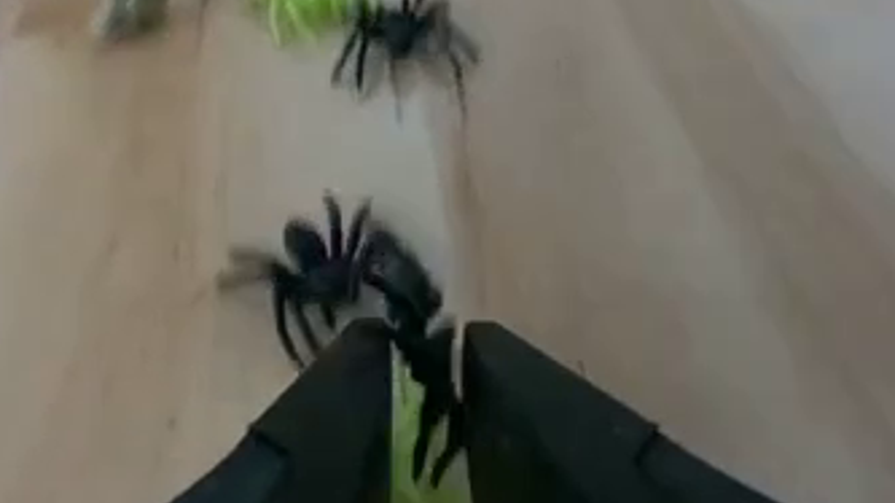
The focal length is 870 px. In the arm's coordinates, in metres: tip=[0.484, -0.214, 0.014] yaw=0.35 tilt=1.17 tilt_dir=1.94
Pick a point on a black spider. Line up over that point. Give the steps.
Black spider: at (339, 275)
Spot straight below the gripper: (429, 377)
Error right in the image ≈ -0.012 m
Error up in the image ≈ 0.023 m
Image right, in the arm's axes = (cos(yaw), sin(yaw)) = (cos(0.35), sin(0.35)) = (0.939, 0.343)
Image up, in the arm's axes = (-sin(yaw), cos(yaw)) = (-0.343, 0.939)
Move = error right * image right + error up * image up = -0.012 * (0.939, 0.343) + 0.023 * (-0.343, 0.939) = (-0.019, 0.017) m
Target = tip + move = (0.484, -0.214) + (-0.019, 0.017) = (0.465, -0.197) m
Length of the move = sqrt((-0.019)^2 + 0.017^2) = 0.025 m
Lined up before moving (within 0.02 m)? 0.025 >= 0.02, so no
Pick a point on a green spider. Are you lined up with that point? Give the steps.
Green spider: at (417, 477)
Spot straight below the gripper: (429, 377)
Error right in the image ≈ -0.002 m
Error up in the image ≈ -0.011 m
Image right, in the arm's axes = (cos(yaw), sin(yaw)) = (cos(0.35), sin(0.35)) = (0.939, 0.343)
Image up, in the arm's axes = (-sin(yaw), cos(yaw)) = (-0.343, 0.939)
Move = error right * image right + error up * image up = -0.002 * (0.939, 0.343) + (-0.011) * (-0.343, 0.939) = (0.002, -0.011) m
Target = tip + move = (0.484, -0.214) + (0.002, -0.011) = (0.486, -0.225) m
Length of the move = sqrt(0.002^2 + (-0.011)^2) = 0.011 m
Lined up (within 0.02 m)? 0.011 < 0.02, so yes
